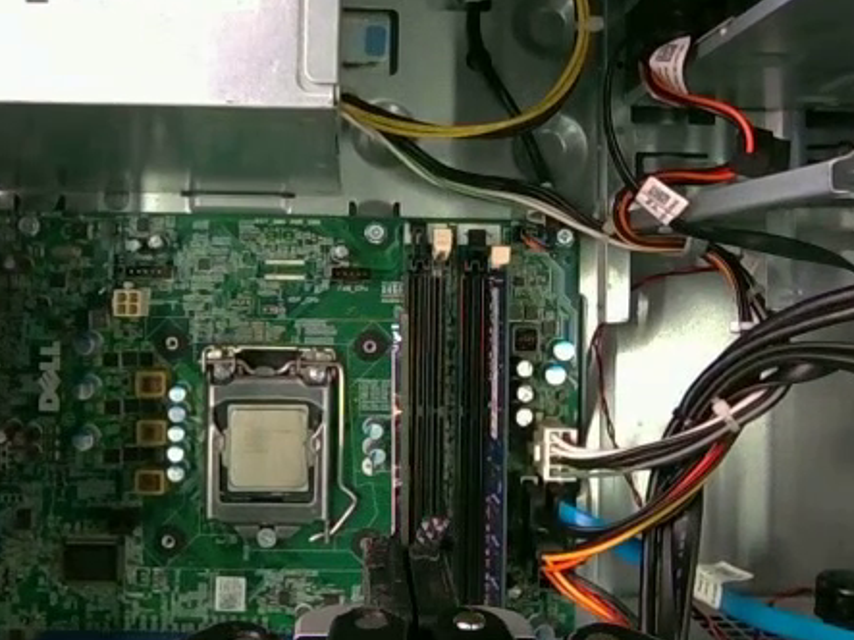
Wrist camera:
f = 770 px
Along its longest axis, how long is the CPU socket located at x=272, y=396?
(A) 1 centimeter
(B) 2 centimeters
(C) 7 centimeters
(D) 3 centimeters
C
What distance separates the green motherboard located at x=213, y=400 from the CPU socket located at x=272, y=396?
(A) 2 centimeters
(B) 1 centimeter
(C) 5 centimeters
A
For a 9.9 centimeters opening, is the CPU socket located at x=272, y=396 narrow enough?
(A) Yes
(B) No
A
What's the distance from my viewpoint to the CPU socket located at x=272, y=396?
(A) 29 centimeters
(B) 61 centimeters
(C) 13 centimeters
A
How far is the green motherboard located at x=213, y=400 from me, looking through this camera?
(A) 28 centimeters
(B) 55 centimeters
A
